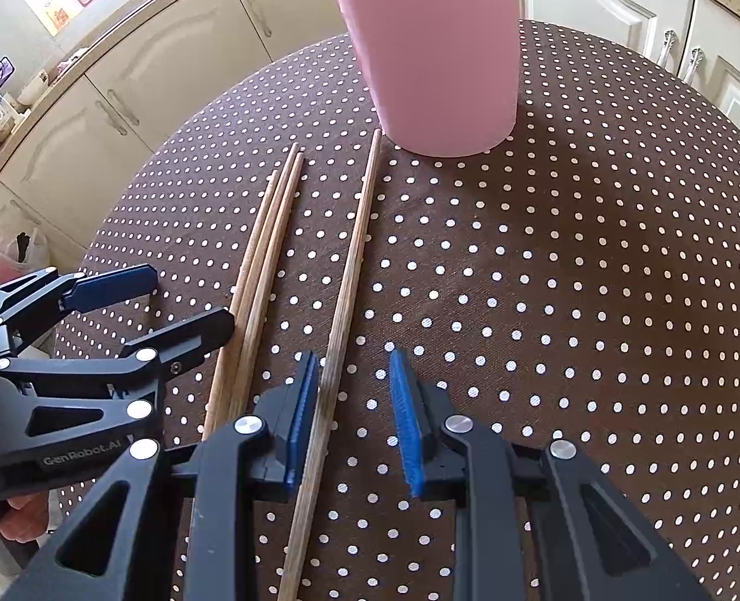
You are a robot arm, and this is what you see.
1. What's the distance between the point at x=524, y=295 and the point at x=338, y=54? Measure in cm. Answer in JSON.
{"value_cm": 23.0}
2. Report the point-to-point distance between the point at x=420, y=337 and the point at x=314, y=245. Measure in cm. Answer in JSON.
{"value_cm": 6.2}
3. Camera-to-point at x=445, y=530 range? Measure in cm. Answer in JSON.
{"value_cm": 9.7}
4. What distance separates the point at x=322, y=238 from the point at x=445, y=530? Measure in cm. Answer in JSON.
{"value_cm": 12.7}
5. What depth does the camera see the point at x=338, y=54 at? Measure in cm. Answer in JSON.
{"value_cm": 22.1}
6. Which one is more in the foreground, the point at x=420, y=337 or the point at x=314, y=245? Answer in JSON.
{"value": "point at x=420, y=337"}
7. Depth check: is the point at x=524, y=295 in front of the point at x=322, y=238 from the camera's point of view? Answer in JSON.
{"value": true}
